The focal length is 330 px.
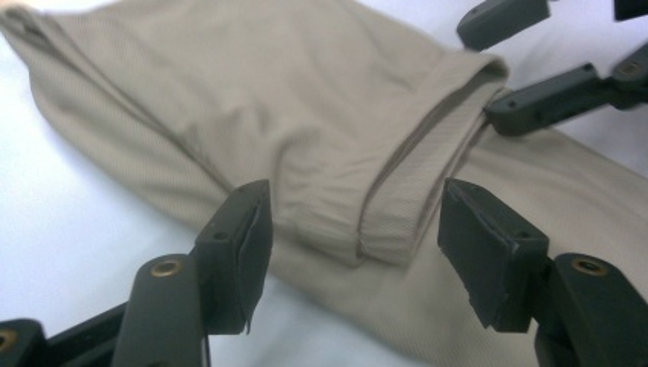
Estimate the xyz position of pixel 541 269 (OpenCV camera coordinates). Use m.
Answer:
(0.044, 0.017, 0.067)

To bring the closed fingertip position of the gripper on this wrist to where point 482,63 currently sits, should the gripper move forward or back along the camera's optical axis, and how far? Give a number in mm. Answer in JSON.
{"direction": "forward", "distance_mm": 40}

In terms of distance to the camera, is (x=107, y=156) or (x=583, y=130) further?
(x=583, y=130)

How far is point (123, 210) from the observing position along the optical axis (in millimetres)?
135

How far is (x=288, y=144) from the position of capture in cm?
14.8

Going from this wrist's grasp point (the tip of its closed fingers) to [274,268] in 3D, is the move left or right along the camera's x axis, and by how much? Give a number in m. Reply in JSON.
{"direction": "left", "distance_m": 0.028}

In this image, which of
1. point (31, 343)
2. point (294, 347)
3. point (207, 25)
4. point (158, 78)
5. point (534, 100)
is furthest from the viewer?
point (207, 25)

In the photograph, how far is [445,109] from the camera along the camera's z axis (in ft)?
0.48

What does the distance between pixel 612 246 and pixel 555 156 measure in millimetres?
50

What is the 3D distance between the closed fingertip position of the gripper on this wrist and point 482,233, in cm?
4.7

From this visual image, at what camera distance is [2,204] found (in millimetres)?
143

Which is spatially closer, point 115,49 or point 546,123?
point 546,123

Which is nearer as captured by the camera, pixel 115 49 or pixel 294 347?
pixel 294 347

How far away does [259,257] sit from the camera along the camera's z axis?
0.269 ft

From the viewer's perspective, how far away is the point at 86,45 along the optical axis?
18.2 cm

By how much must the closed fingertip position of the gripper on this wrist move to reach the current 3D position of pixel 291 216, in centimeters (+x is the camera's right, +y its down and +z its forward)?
(-2.2, 0.5, 1.4)

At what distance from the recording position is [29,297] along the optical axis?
0.13m

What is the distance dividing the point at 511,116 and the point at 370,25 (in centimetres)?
10.4

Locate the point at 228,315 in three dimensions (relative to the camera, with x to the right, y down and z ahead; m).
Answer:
(-0.020, 0.027, 0.068)

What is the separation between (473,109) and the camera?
0.480 feet

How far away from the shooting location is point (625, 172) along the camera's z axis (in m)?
0.16

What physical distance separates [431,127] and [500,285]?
8.4 centimetres

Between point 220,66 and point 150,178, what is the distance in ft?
0.26

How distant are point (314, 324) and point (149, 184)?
89mm

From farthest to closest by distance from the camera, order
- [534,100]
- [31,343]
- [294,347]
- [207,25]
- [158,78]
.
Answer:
1. [207,25]
2. [158,78]
3. [534,100]
4. [294,347]
5. [31,343]

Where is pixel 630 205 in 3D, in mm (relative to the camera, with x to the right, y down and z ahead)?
(138, 10, 149)

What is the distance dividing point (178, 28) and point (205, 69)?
0.145 ft
